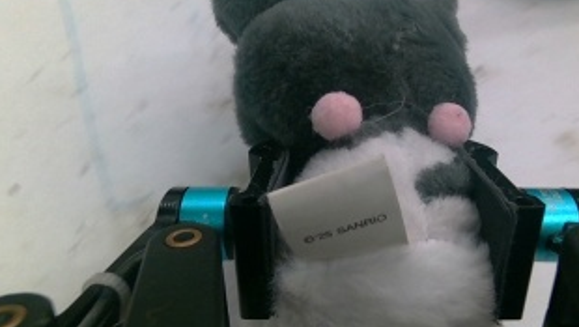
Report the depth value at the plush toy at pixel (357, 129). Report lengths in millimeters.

82

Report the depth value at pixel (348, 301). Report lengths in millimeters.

76

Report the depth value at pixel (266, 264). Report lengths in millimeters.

81

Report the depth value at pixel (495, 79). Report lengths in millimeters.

189

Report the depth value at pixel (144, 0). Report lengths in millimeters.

210

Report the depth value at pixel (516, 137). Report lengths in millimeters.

169

